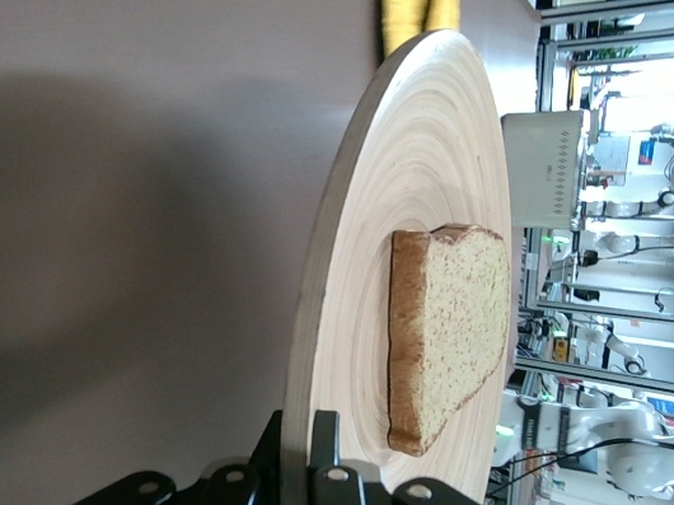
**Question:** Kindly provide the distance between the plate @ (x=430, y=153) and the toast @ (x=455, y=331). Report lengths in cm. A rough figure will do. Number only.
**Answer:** 10

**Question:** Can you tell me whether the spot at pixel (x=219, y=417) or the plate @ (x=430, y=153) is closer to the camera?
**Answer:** plate @ (x=430, y=153)

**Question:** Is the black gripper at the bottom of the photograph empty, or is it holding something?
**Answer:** The gripper is holding the edge of the round wooden object.

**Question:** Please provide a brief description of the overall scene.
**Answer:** The photograph, which appears rotated onto its side, shows a round wooden board held by a black gripper above a plain, greyish surface. A piece of food rests on the board. White robot arms and metal framing are visible in the background, suggesting a robotics workspace.

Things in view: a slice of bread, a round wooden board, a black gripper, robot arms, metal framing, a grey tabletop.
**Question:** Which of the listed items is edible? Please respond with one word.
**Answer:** Bread

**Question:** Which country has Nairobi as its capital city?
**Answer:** Nairobi is the capital city of Kenya.

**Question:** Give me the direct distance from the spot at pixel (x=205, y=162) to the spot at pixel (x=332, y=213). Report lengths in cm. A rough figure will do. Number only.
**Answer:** 18

